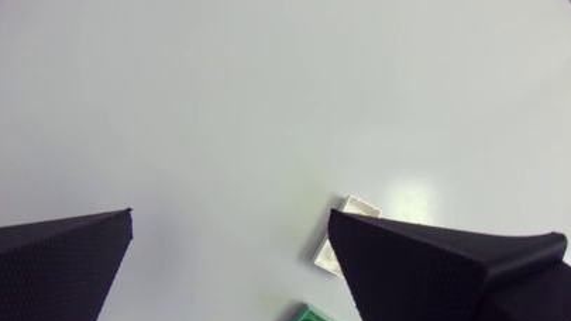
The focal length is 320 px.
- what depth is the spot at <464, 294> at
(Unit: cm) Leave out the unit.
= 5.3
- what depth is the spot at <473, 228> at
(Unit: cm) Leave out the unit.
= 28.1
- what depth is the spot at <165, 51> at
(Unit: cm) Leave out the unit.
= 30.7
